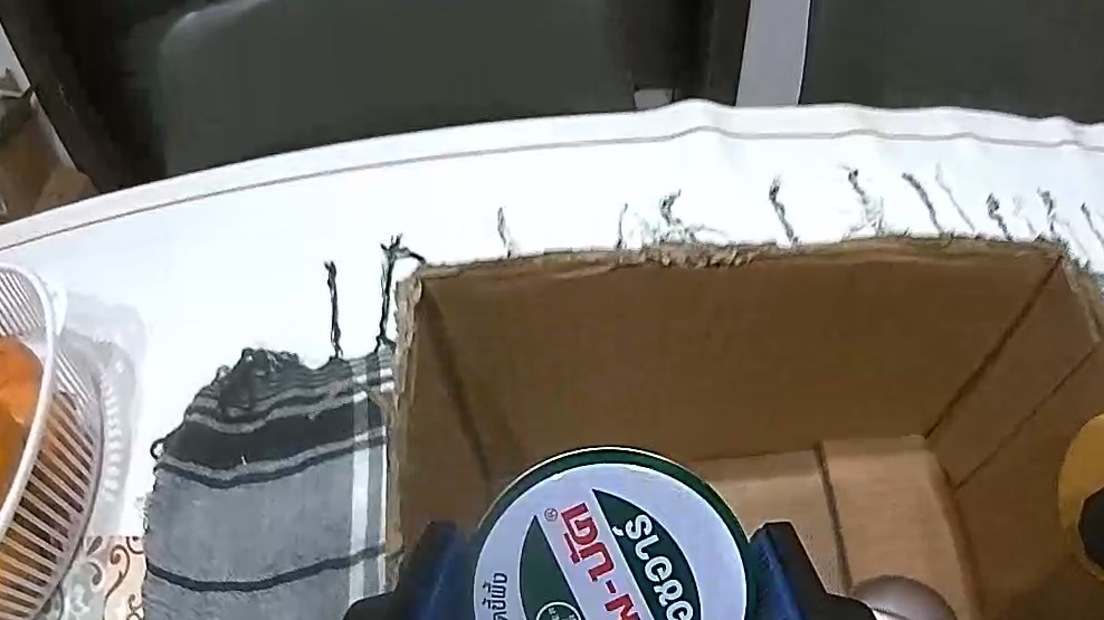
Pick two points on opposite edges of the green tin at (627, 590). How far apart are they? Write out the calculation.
True span ~ 4.3 cm
Endpoints: (472, 590), (751, 590)
Span in the image = 751 - 472 = 279 px
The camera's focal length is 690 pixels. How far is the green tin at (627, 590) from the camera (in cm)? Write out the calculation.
Depth = focal length * true span / span in the image = 690 * 4.3 / 279 = 10.6 cm
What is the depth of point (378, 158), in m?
0.452
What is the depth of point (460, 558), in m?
0.112
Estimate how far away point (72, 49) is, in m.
1.076
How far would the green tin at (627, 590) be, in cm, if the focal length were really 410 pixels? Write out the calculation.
Depth = focal length * true span / span in the image = 410 * 4.3 / 279 = 6.3 cm
